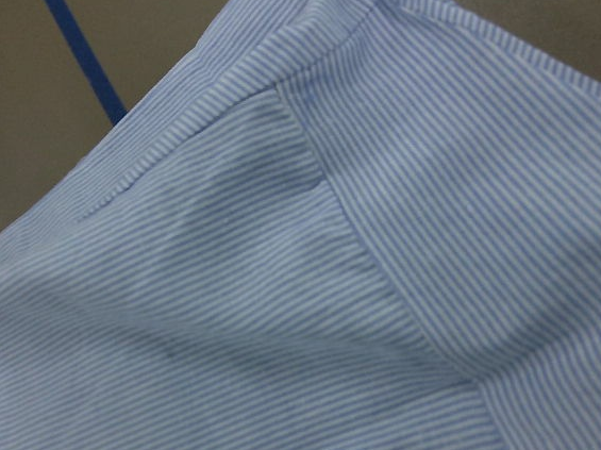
Q1. How far is the spot at pixel (472, 416) from me, looking through this camera?
A1. 16.6cm

Q2. Judging from the image, how far is the spot at pixel (136, 113) from the spot at pixel (321, 282)?
A2. 12.4cm

Q3. Distance between the spot at pixel (506, 77) and the spot at pixel (534, 192) please
A3. 4.3cm

